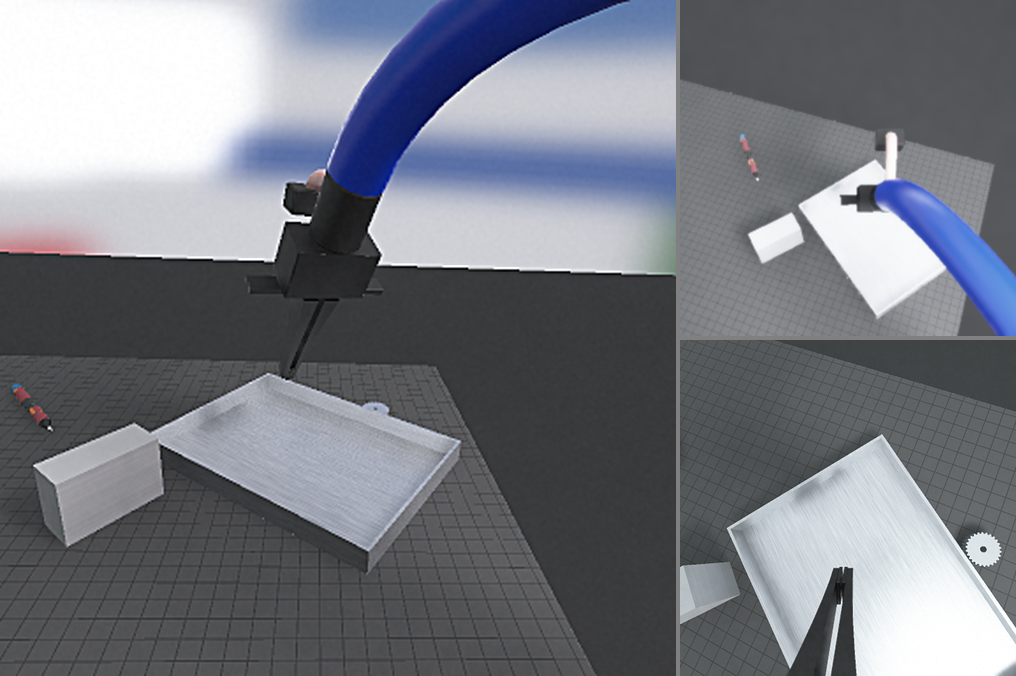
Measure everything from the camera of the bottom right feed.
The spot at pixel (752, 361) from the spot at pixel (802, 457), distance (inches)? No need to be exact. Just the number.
6
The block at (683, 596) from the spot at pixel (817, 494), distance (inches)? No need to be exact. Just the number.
6
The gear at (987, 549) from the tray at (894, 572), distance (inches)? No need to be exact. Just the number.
3
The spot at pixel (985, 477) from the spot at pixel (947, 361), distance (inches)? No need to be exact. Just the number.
49
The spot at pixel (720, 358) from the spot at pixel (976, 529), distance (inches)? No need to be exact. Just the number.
15
